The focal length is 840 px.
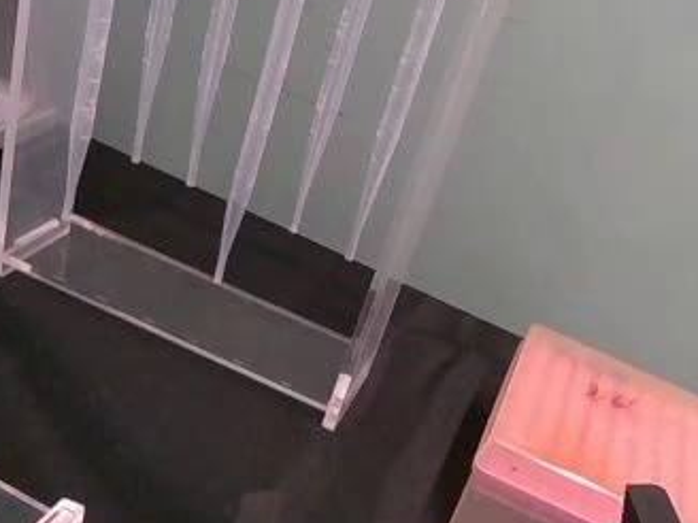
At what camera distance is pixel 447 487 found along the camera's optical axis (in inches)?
12.61

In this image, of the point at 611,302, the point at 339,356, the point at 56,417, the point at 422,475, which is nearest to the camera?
the point at 56,417

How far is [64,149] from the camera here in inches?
13.41

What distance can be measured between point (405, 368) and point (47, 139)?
17.5 cm

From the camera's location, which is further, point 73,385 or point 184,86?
point 184,86

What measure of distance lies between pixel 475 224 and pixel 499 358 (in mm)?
347

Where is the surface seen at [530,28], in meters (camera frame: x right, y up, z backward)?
(0.142, 0.181, -0.640)

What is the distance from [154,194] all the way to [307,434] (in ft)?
0.570

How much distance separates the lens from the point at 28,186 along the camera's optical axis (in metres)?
0.339

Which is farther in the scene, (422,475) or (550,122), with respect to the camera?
(550,122)

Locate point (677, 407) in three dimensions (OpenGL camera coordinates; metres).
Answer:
(0.122, -0.054, -0.306)

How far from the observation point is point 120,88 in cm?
81.2

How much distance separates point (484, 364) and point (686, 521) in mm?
142

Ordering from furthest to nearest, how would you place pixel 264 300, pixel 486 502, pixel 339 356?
pixel 264 300 → pixel 339 356 → pixel 486 502

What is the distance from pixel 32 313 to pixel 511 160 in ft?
1.480

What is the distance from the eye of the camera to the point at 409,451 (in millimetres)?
330

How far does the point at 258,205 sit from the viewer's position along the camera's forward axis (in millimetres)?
798

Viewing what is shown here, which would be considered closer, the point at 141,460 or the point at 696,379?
the point at 141,460

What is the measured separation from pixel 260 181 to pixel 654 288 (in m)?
0.365

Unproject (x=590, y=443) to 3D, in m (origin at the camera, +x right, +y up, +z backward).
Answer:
(0.081, -0.061, -0.278)

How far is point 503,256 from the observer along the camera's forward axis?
0.730 m

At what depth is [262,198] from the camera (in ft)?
2.611

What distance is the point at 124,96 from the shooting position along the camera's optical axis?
0.813 m
